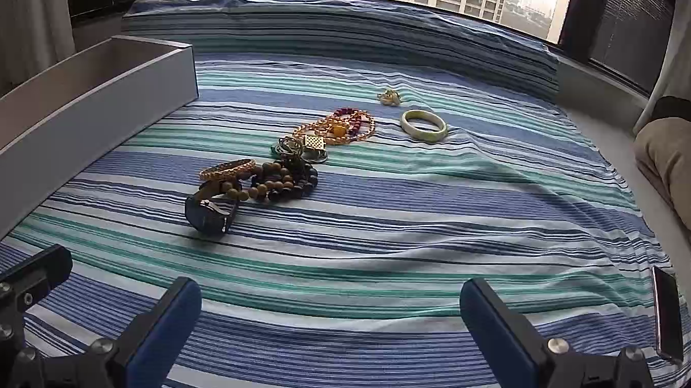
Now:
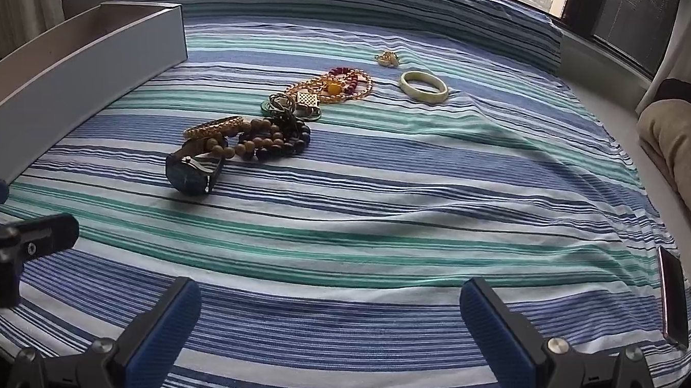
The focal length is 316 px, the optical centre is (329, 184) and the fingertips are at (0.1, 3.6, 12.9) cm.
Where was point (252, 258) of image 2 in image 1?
[267, 293]
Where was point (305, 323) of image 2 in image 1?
[316, 351]
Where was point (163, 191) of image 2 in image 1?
[182, 230]
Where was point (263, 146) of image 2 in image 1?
[274, 189]
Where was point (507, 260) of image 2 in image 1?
[500, 290]
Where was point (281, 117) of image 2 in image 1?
[290, 161]
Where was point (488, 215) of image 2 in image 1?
[483, 249]
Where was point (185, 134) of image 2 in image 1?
[201, 176]
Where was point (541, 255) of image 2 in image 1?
[533, 283]
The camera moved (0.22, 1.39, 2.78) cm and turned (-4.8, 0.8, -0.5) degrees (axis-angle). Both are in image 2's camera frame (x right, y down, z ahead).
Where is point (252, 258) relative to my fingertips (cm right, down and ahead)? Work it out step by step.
In image 1: (267, 293)
Lens distortion: small
Corrected for the turn = (267, 293) rotated by (4.8, -0.8, 0.5) degrees = (263, 264)
Parallax in x = 263 - 252 = 11 px
Pixels from centre = 263 - 329 = -66 px
Depth = (focal length * move right - pixels from centre * move ahead) / parallax = (316 * 0.22 - (-66) * 2.78) / 11 = (69.52 - (-183.48)) / 11 = 253 / 11 = 23.0 cm
Right of the camera ≈ -5.8 cm
Down from the camera ≈ 5.6 cm
Offset = (right, down, depth) - fingertips = (-5.8, 5.6, 23.0) - (0.1, 3.6, 12.9) = (-5.9, 2.0, 10.1) cm
Between the fingers? no
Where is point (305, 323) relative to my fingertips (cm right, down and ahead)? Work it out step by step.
In image 1: (316, 351)
Lens distortion: too large to triangulate
Estimated depth ≈ 20.4 cm
Right of the camera ≈ -1.7 cm
Down from the camera ≈ 9.7 cm
Offset = (right, down, depth) - fingertips = (-1.7, 9.7, 20.4) - (0.1, 3.6, 12.9) = (-1.8, 6.1, 7.5) cm
Between the fingers? no
